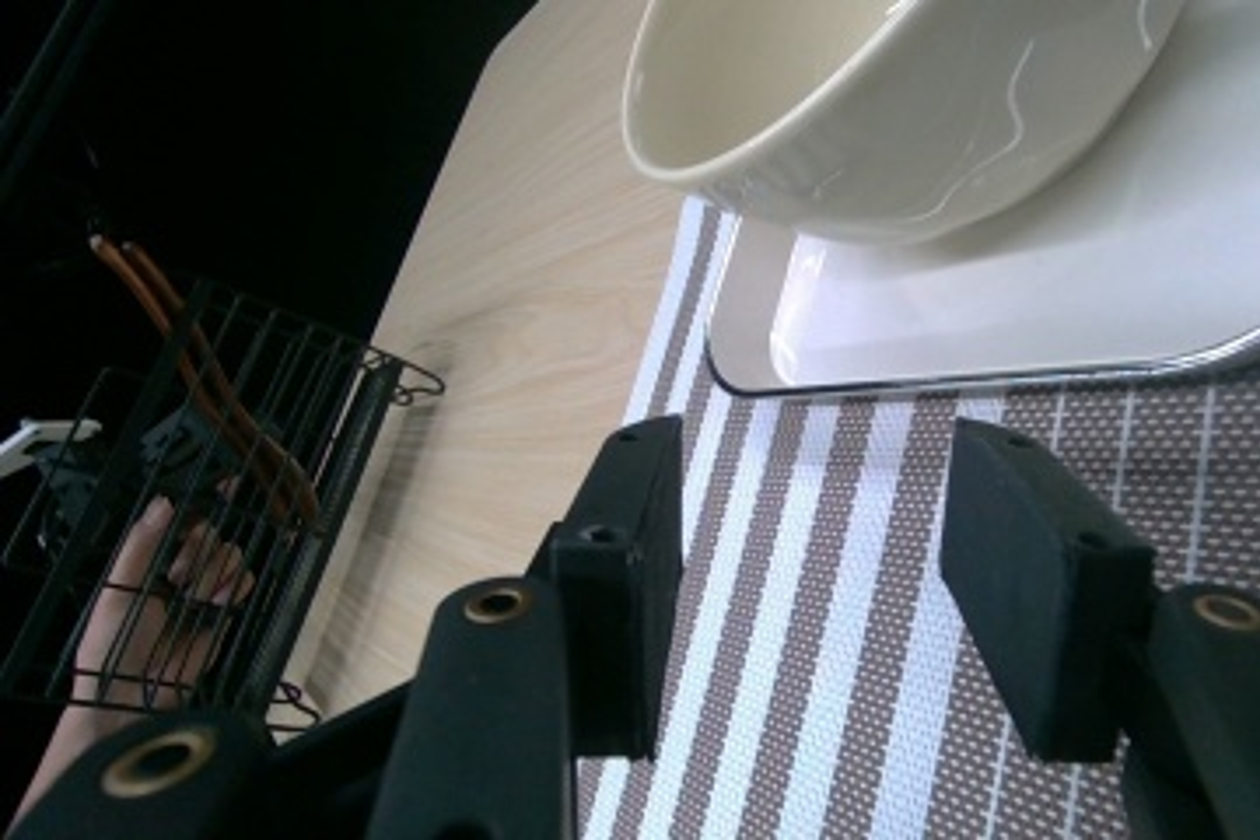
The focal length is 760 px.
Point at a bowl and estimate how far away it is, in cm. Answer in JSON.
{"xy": [869, 120], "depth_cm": 11.4}
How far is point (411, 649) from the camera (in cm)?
34.4
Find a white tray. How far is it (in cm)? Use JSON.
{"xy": [1191, 246], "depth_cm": 13.1}
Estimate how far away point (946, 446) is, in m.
0.158
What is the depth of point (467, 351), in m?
0.440
